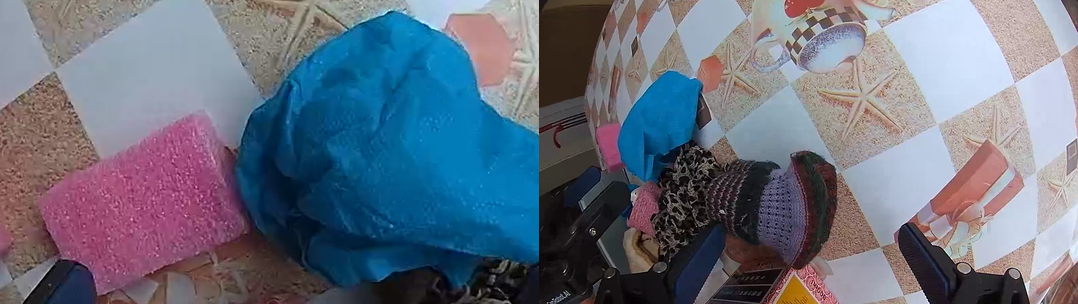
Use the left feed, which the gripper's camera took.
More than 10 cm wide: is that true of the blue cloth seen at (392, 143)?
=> no
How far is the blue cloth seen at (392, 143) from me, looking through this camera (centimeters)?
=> 12.3 cm
